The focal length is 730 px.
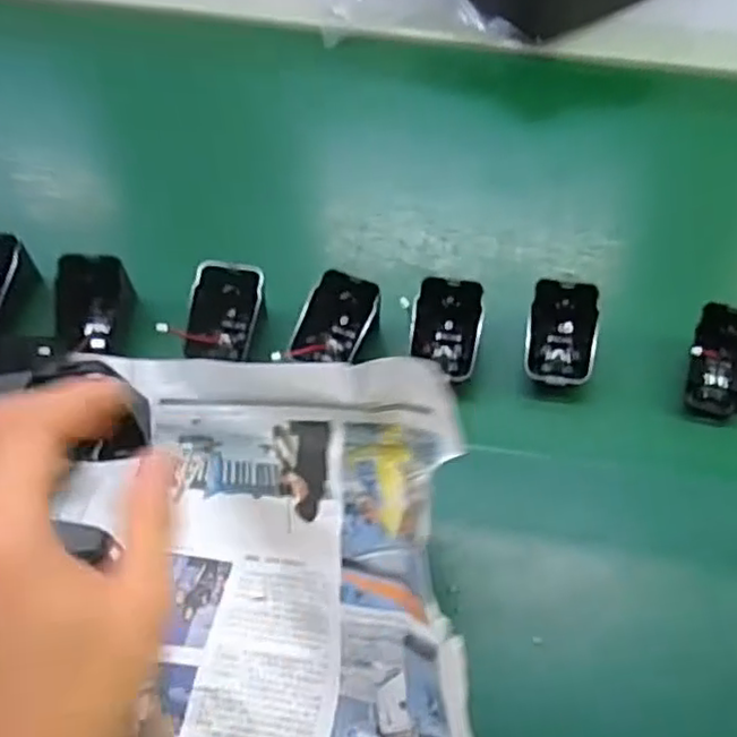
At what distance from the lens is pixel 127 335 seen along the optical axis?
1.796ft

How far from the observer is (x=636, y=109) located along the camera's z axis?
0.691m

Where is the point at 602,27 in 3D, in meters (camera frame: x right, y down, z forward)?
(0.219, -0.307, 0.703)

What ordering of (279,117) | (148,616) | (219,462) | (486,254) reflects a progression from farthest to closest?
(279,117)
(486,254)
(219,462)
(148,616)

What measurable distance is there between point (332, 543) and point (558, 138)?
503 mm

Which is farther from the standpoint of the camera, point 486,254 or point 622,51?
point 622,51

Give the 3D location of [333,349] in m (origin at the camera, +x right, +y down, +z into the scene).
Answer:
(-0.021, -0.010, 0.506)

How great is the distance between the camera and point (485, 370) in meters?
0.519

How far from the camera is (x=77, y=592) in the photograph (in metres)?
0.225

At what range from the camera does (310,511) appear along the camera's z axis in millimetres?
406

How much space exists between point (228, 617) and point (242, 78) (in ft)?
1.931

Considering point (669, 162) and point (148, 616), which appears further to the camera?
point (669, 162)

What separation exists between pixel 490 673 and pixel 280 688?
116 mm

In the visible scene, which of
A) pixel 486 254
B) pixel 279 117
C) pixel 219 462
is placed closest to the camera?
pixel 219 462

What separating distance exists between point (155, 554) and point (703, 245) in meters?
0.656

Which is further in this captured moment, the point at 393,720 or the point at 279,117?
the point at 279,117

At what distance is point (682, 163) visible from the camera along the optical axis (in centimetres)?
70.0

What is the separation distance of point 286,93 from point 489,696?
649mm

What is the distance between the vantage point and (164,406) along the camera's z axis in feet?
1.621

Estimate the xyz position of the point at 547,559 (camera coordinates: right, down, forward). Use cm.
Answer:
(10.5, 11.3, 40.9)

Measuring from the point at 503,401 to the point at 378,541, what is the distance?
0.177 meters

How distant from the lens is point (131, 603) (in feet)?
0.784

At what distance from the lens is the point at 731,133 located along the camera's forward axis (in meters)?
0.669
